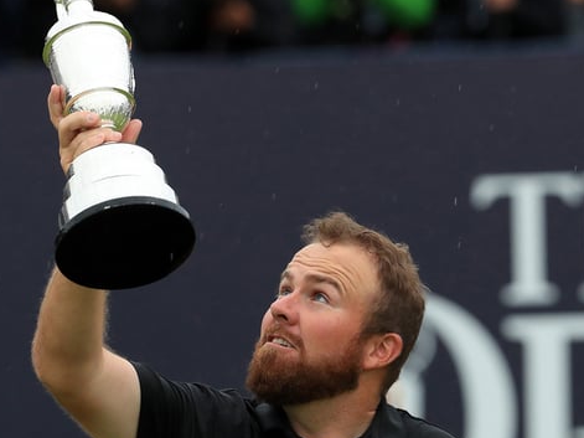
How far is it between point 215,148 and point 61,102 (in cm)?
839

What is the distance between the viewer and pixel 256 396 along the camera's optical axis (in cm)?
855

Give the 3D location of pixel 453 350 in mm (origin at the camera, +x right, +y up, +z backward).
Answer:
(603, -491, -15310)

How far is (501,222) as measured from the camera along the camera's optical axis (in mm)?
15258

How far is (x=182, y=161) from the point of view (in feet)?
51.7

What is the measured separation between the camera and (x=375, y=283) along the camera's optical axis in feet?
28.8

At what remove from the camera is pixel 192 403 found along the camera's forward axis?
8459mm

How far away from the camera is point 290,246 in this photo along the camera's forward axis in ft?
51.0

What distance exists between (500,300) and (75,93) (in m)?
8.22

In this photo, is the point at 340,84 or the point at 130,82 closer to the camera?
the point at 130,82

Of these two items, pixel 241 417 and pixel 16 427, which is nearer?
pixel 241 417

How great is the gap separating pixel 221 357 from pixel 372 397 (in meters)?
6.78

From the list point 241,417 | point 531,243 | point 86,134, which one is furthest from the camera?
point 531,243

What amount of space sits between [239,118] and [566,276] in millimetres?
1473

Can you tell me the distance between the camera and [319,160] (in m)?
15.6

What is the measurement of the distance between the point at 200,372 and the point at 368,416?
6.85m

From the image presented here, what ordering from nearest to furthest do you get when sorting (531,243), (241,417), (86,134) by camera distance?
(86,134) → (241,417) → (531,243)

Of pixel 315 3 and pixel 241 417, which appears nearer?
pixel 241 417

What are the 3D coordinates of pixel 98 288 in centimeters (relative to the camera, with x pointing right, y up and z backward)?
(-34, -12, -727)

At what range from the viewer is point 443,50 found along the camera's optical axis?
53.5 ft

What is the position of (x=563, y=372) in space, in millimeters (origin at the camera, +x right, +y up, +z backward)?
(1003, -568, -15130)

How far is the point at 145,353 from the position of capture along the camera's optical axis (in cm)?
1565

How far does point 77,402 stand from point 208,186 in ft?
25.4
